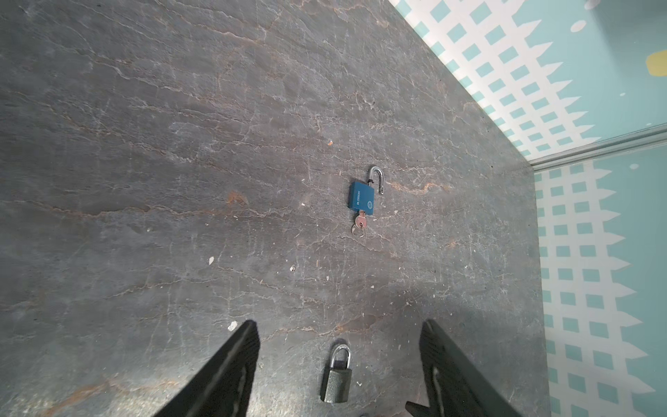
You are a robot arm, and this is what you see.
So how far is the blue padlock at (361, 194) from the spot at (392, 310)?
About 158 mm.
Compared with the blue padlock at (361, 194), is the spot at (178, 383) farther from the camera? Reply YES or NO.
NO
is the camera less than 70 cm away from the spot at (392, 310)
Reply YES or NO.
YES
